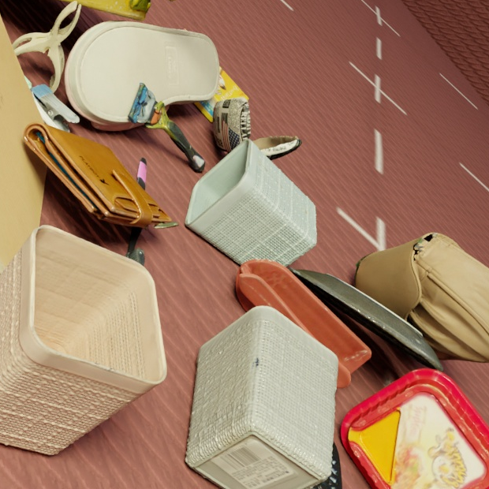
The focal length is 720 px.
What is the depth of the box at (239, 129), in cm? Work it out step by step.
Edge pixels: (217, 102), (287, 154)
Physical size parallel to the image plane ≈ 10.2 cm
Size in the image = √((287 - 217)² + (154 - 102)²) = 87 px
Distance from the camera = focal length · physical size / size in the image = 720 · 10.2 / 87 = 84.4 cm
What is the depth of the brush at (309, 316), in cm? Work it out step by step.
Edge pixels: (239, 267), (360, 367)
Physical size parallel to the image plane ≈ 15.1 cm
Size in the image = √((360 - 239)² + (367 - 267)²) = 157 px
Distance from the camera = focal length · physical size / size in the image = 720 · 15.1 / 157 = 69.2 cm
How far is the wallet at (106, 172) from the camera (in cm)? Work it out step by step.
Edge pixels: (26, 128), (176, 224)
Physical size parallel to the image plane ≈ 15.3 cm
Size in the image = √((176 - 26)² + (224 - 128)²) = 178 px
Distance from the camera = focal length · physical size / size in the image = 720 · 15.3 / 178 = 61.9 cm
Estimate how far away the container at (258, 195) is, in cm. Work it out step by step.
Edge pixels: (208, 171), (296, 260)
Physical size parallel to the image plane ≈ 13.1 cm
Size in the image = √((296 - 208)² + (260 - 171)²) = 125 px
Distance from the camera = focal length · physical size / size in the image = 720 · 13.1 / 125 = 75.5 cm
